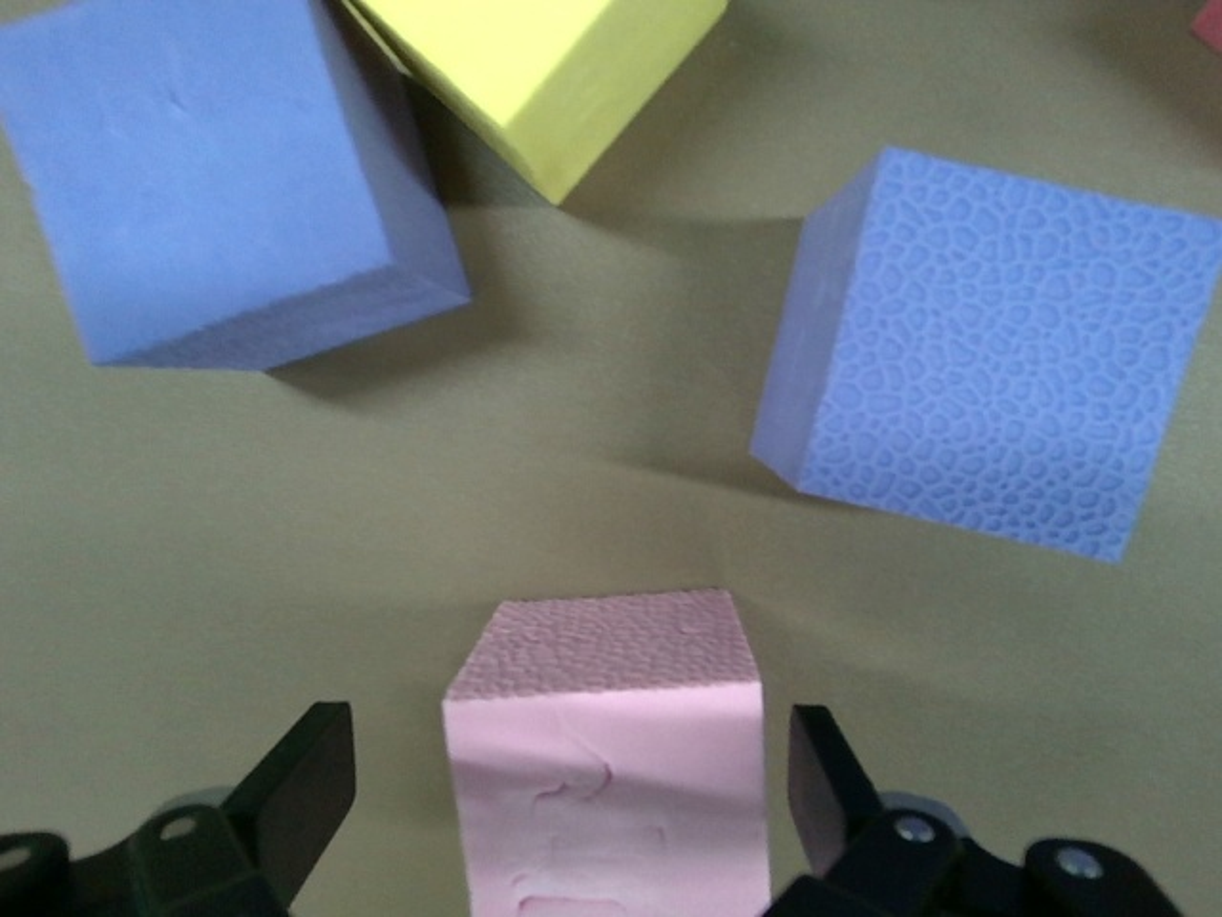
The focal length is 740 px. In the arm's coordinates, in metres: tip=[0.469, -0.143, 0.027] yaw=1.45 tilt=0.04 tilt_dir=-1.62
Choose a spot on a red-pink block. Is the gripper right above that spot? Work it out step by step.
Red-pink block: pixel (604, 717)
Where the gripper would land: (570, 746)
Gap right in the image ≈ 0.009 m
Gap up in the image ≈ 0.017 m
Image right, in the arm's axes = (cos(yaw), sin(yaw)) = (cos(1.45), sin(1.45)) = (0.121, 0.993)
Image up, in the arm's axes = (-sin(yaw), cos(yaw)) = (-0.993, 0.121)
Move = gap right * image right + gap up * image up = 0.009 * (0.121, 0.993) + 0.017 * (-0.993, 0.121) = (-0.016, 0.011) m
Target = tip + move = (0.469, -0.143) + (-0.016, 0.011) = (0.453, -0.132) m
Length of the move = sqrt((-0.016)^2 + 0.011^2) = 0.019 m
Lined up (within 0.02 m)? 0.019 < 0.02, so yes
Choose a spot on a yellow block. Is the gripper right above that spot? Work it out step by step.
Yellow block: pixel (545, 77)
Where the gripper would land: (570, 746)
Gap right in the image ≈ 0.001 m
Gap up in the image ≈ 0.130 m
Image right, in the arm's axes = (cos(yaw), sin(yaw)) = (cos(1.45), sin(1.45)) = (0.121, 0.993)
Image up, in the arm's axes = (-sin(yaw), cos(yaw)) = (-0.993, 0.121)
Move = gap right * image right + gap up * image up = 0.001 * (0.121, 0.993) + 0.130 * (-0.993, 0.121) = (-0.129, 0.017) m
Target = tip + move = (0.469, -0.143) + (-0.129, 0.017) = (0.340, -0.126) m
Length of the move = sqrt((-0.129)^2 + 0.017^2) = 0.130 m
Lined up (within 0.02 m)? 0.130 >= 0.02, so no
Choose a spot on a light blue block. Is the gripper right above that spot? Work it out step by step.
Light blue block: pixel (990, 325)
Where the gripper would land: (570, 746)
Gap right in the image ≈ 0.076 m
Gap up in the image ≈ 0.088 m
Image right, in the arm's axes = (cos(yaw), sin(yaw)) = (cos(1.45), sin(1.45)) = (0.121, 0.993)
Image up, in the arm's axes = (-sin(yaw), cos(yaw)) = (-0.993, 0.121)
Move = gap right * image right + gap up * image up = 0.076 * (0.121, 0.993) + 0.088 * (-0.993, 0.121) = (-0.078, 0.086) m
Target = tip + move = (0.469, -0.143) + (-0.078, 0.086) = (0.391, -0.057) m
Length of the move = sqrt((-0.078)^2 + 0.086^2) = 0.116 m
Lined up (within 0.02 m)? 0.116 >= 0.02, so no
